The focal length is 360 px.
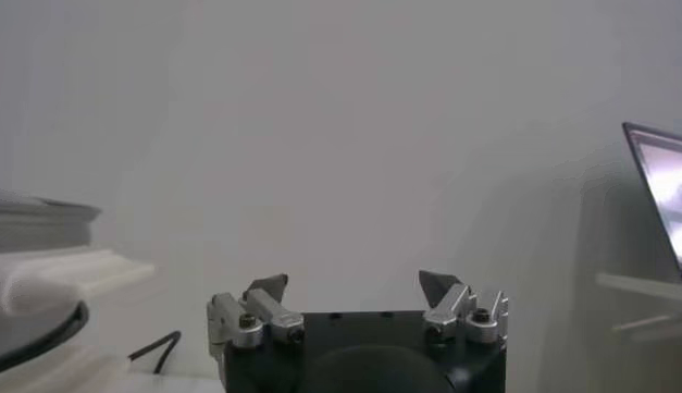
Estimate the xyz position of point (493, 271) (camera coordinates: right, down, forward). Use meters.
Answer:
(0.253, 0.124, 0.587)

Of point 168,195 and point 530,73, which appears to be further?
point 530,73

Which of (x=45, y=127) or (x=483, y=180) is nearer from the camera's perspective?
(x=45, y=127)

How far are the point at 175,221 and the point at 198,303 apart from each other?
11.8 cm

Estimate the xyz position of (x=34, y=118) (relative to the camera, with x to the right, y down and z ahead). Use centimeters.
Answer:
(-40.2, -10.2, 47.2)

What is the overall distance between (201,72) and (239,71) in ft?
0.17

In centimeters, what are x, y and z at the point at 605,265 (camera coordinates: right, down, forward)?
(47.7, 12.4, 63.2)

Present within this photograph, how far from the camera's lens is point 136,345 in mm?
482

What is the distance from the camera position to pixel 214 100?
1.689 feet

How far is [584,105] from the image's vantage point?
2.108 ft

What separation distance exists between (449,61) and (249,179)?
374mm

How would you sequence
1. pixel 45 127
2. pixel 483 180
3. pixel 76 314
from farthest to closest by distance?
1. pixel 483 180
2. pixel 45 127
3. pixel 76 314

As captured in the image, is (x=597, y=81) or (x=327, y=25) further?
(x=597, y=81)

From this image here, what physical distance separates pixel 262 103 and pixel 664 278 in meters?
0.79

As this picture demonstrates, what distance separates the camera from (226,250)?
508 millimetres

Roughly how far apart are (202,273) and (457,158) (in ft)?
1.41

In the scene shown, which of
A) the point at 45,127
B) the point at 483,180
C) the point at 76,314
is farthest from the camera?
the point at 483,180

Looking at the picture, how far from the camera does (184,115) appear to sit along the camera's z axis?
50.7 centimetres

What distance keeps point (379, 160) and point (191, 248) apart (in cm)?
30.2

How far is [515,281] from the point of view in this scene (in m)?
0.59

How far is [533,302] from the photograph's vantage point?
59.9 centimetres

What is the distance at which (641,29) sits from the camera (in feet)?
2.21

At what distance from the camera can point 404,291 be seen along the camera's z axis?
55.5 centimetres
